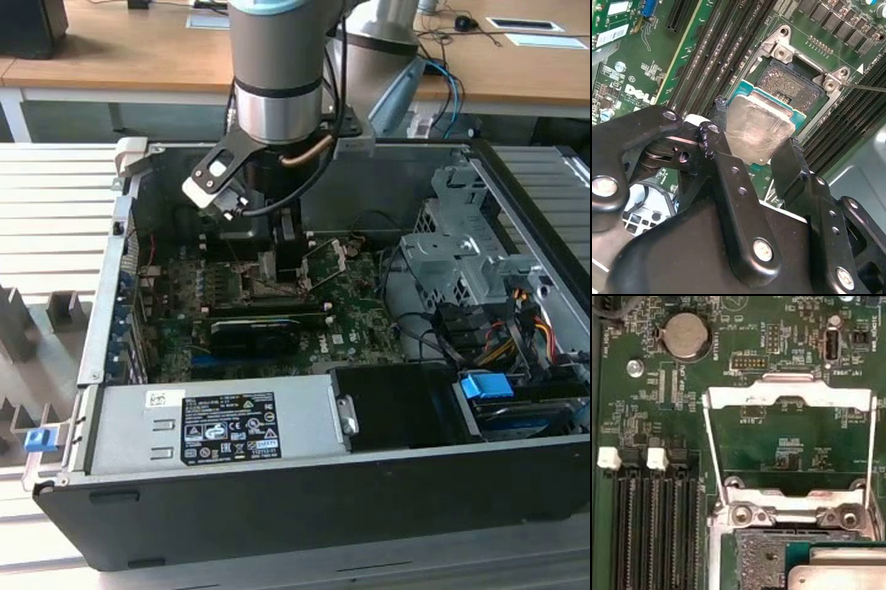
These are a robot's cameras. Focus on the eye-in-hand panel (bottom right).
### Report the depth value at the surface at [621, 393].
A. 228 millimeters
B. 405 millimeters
A

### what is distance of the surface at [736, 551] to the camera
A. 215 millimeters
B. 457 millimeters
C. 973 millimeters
A

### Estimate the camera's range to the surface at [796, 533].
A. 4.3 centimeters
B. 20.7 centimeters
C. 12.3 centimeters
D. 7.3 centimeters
B

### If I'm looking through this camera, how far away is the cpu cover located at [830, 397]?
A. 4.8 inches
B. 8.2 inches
B

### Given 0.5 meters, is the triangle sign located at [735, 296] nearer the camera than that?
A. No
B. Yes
B

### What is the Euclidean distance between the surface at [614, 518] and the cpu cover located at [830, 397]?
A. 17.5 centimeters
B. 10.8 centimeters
B

